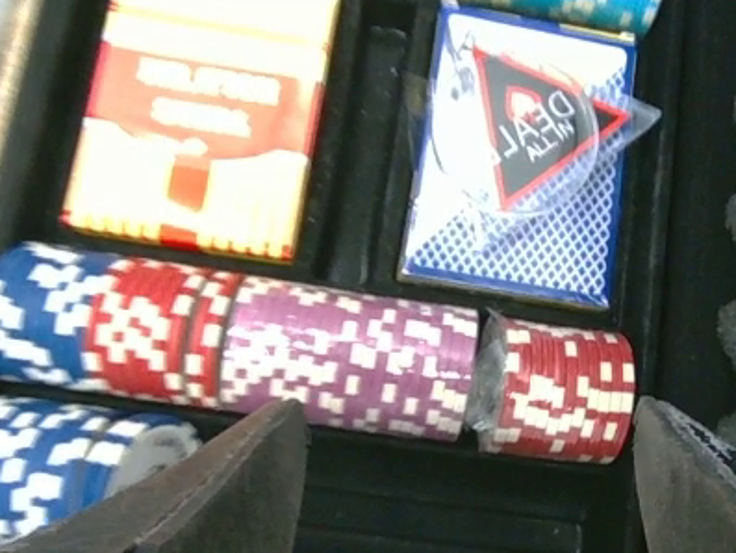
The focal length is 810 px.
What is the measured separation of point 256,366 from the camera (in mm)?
221

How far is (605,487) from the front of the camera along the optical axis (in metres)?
0.236

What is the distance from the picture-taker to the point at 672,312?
0.230 m

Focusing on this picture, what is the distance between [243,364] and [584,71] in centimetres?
14.0

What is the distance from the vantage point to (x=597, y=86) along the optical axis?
24.8 centimetres

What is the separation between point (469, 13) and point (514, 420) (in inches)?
5.12

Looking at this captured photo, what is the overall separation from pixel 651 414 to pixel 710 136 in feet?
0.456

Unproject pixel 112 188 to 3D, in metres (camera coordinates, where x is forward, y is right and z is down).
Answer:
(0.246, -0.073, -0.025)

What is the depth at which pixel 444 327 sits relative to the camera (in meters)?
0.224

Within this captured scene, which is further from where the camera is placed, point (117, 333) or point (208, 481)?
point (117, 333)

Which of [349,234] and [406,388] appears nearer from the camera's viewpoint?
[406,388]

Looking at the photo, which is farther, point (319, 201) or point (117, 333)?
point (319, 201)

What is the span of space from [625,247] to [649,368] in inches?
1.66

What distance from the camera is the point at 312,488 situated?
24.5 cm

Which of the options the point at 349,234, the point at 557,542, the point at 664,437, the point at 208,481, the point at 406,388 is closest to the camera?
the point at 208,481

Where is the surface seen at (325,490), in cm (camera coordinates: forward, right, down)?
(24.4, -1.2, 6.5)

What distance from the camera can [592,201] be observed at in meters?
0.246

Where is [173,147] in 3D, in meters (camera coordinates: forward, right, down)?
(0.249, -0.056, -0.038)

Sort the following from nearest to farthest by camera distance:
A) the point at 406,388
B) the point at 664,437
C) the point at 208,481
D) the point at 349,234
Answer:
1. the point at 208,481
2. the point at 664,437
3. the point at 406,388
4. the point at 349,234

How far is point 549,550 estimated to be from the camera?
240 millimetres

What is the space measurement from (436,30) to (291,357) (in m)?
0.121

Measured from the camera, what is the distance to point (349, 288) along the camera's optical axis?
0.253 meters

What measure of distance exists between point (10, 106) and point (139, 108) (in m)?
0.035
